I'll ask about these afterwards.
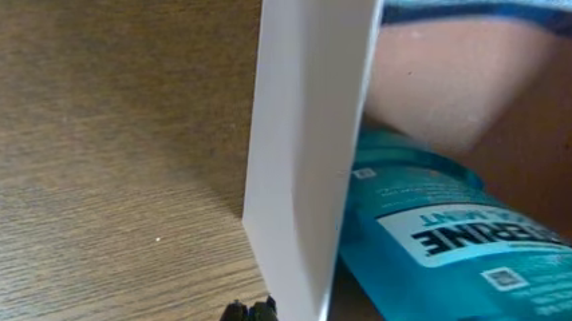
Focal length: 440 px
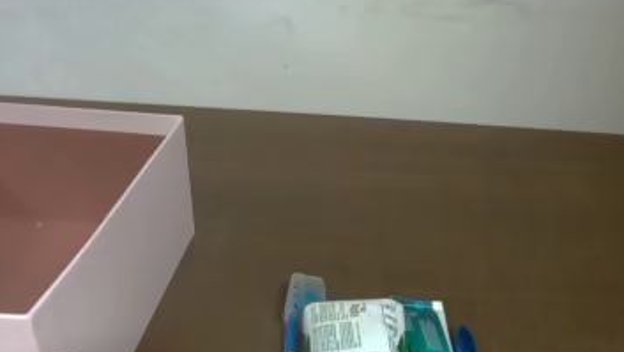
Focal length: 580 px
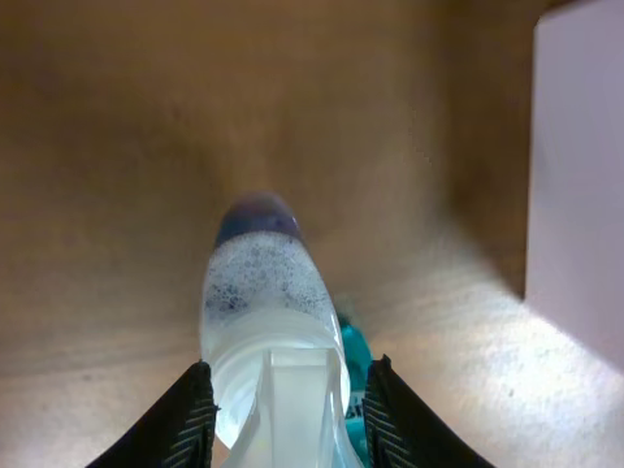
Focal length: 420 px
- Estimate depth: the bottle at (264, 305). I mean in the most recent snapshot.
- Roughly 14.1 centimeters
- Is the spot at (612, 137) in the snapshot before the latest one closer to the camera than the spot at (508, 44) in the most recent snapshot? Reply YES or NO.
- NO
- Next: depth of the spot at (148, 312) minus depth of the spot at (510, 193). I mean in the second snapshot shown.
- Roughly -14.3 centimeters
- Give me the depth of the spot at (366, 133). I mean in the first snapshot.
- Roughly 18.4 centimeters
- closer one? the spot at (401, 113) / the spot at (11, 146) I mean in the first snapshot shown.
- The spot at (11, 146)
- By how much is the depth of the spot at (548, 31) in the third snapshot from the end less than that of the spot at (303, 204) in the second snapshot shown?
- 27.3 centimeters
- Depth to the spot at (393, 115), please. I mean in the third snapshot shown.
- Roughly 26.5 centimeters
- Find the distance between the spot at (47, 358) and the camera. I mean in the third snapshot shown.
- Roughly 28.0 centimeters
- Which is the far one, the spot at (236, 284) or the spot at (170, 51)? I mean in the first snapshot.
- The spot at (236, 284)
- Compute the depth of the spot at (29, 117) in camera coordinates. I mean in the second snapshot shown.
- Roughly 39.6 centimeters
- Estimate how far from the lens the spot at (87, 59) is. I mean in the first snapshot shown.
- Roughly 15.1 centimeters
